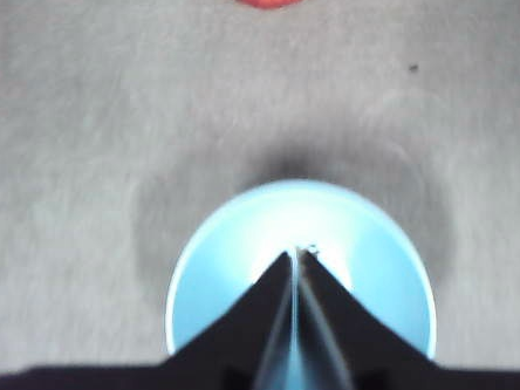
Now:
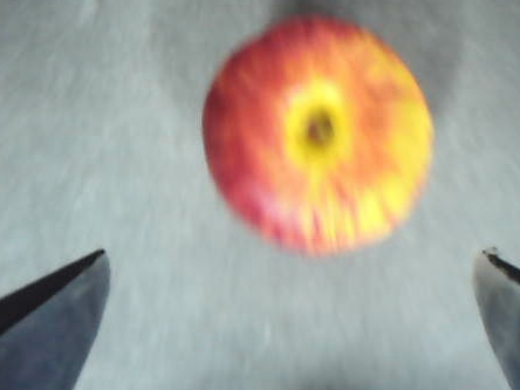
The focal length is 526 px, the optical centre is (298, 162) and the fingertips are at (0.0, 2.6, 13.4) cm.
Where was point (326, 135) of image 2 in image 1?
out of view
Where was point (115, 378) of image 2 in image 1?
[116, 164]
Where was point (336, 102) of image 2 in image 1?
out of view
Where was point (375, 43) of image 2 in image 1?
out of view
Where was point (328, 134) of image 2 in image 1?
out of view
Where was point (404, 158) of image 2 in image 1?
out of view
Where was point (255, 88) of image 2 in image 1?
out of view
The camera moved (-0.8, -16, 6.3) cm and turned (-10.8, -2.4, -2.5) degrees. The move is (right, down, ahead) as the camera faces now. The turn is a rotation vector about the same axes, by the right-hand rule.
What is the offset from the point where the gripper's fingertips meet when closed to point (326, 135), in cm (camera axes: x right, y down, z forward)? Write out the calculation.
In image 1: out of view, so can't triangulate
Estimated depth ~ 15.4 cm
Right of the camera = (x - centre x) * depth / focal length = (326 - 298) * 15.4 / 526 = 0.8 cm
Down from the camera = (y - centre y) * depth / focal length = (135 - 162) * 15.4 / 526 = -0.8 cm
Offset = (right, down, depth) - fingertips = (0.8, -0.8, 15.4) - (0.0, 2.6, 13.4) = (0.8, -3.4, 2.0) cm
Between the fingers? no
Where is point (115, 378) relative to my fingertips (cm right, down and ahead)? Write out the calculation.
In image 1: (116, 164)
Lens distortion: small
With the camera's turn undone = (116, 164) rotated by (10.8, 2.4, 2.5) degrees = (140, 57)
Disparity in y = 57 - 378 = -321 px
Pixels from centre = 57 - 162 = -105 px
Depth = (focal length * move down - pixels from centre * move ahead) / disparity = (526 * (-16) - (-105) * 6.3) / (-321) = (-8416 - (-661.5)) / (-321) = -7754.5 / (-321) = 24.2 cm
Right of the camera = (x - centre x) * depth / focal length = (115 - 298) * 24.2 / 526 = -8.4 cm
Down from the camera = (y - centre y) * depth / focal length = (378 - 162) * 24.2 / 526 = 9.9 cm
Offset = (right, down, depth) - fingertips = (-8.4, 9.9, 24.2) - (0.0, 2.6, 13.4) = (-8.4, 7.3, 10.8) cm
Between the fingers? no
